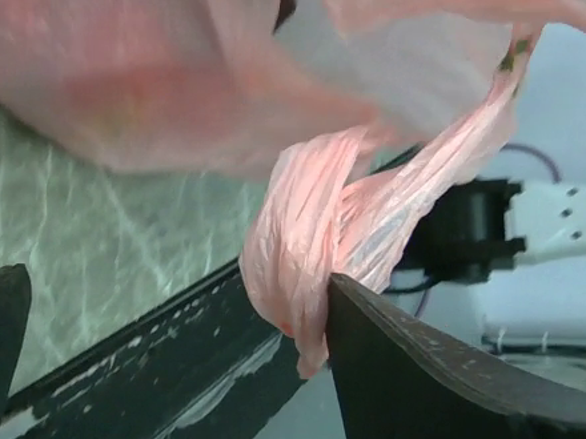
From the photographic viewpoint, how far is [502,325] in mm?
865

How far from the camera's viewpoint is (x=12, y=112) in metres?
0.299

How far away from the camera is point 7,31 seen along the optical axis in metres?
0.244

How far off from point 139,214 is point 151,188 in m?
0.022

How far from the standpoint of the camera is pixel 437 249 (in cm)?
50.8

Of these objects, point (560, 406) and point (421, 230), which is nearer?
point (560, 406)

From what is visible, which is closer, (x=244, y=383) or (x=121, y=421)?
(x=121, y=421)

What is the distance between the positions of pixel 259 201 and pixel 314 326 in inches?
13.15

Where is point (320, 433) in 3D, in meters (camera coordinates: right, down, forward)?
(0.021, 0.182, 0.500)

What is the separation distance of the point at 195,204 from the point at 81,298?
0.118 metres

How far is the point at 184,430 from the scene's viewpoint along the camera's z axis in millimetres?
374

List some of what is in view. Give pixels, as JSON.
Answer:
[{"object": "fake fruits", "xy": [129, 91]}]

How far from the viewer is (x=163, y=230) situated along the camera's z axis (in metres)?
0.385

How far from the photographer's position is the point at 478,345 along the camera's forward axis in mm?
844

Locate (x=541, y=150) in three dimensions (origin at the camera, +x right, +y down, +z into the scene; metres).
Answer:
(0.302, -0.085, 0.767)

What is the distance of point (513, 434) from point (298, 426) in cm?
43.8

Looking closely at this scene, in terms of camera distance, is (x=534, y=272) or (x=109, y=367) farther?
(x=534, y=272)

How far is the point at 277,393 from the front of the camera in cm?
45.8
